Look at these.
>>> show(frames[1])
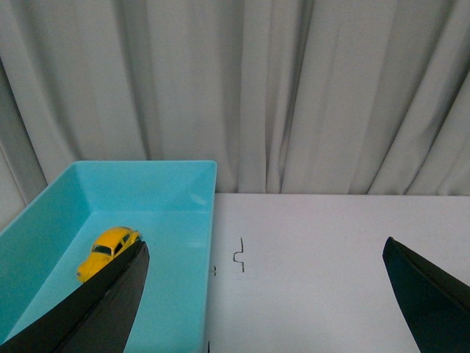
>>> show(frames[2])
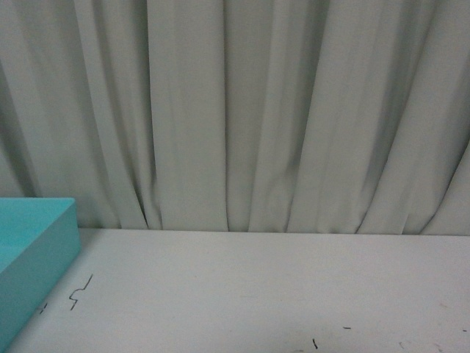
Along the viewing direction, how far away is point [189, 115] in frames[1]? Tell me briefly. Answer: Roughly 19.3 inches.
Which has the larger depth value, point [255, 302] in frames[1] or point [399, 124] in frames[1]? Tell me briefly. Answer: Point [399, 124] in frames[1] is deeper.
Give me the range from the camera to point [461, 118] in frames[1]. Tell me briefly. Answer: Point [461, 118] in frames[1] sits about 18.5 inches away.
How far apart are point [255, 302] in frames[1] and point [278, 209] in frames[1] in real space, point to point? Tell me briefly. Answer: I get 8.1 inches.
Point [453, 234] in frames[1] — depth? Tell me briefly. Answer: Estimated at 19.2 inches.
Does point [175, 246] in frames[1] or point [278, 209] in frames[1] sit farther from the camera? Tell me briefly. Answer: It's point [278, 209] in frames[1].
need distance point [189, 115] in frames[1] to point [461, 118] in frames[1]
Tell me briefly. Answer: Estimated: 17.4 inches.
